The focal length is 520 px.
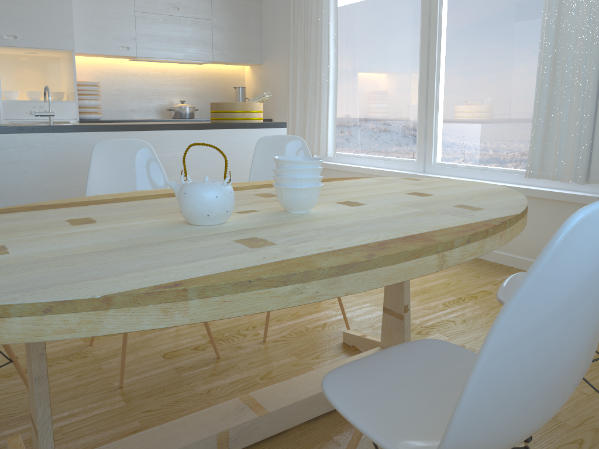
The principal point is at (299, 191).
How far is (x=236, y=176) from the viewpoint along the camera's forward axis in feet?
11.4

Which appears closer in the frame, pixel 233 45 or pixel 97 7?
pixel 97 7

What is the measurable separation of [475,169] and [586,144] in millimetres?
905

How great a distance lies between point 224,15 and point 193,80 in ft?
2.58

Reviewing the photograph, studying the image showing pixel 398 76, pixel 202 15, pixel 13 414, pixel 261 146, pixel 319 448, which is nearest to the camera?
pixel 319 448

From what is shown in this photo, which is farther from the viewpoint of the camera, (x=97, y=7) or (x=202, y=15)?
(x=202, y=15)

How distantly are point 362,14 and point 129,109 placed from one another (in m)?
2.55

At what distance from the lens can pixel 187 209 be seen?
4.33 feet

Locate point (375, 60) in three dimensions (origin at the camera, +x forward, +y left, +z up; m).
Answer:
(4.45, -0.66, 1.13)

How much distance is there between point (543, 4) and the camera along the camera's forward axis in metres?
3.10

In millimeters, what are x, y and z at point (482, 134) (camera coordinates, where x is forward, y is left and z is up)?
(3652, -1294, 407)

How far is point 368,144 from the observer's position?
15.1 feet

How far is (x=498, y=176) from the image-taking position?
3.55m

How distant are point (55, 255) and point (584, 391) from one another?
186 cm

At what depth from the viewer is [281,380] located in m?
1.98

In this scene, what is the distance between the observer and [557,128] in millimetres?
3016

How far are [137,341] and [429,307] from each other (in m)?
1.47

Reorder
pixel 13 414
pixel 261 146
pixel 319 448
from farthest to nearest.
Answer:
pixel 261 146
pixel 13 414
pixel 319 448

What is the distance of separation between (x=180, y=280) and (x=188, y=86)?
16.7 feet

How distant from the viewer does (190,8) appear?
521cm

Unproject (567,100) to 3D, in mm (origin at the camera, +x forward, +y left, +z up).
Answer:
(2959, -1529, 520)

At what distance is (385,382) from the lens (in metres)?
1.09

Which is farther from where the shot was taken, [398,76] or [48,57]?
[48,57]
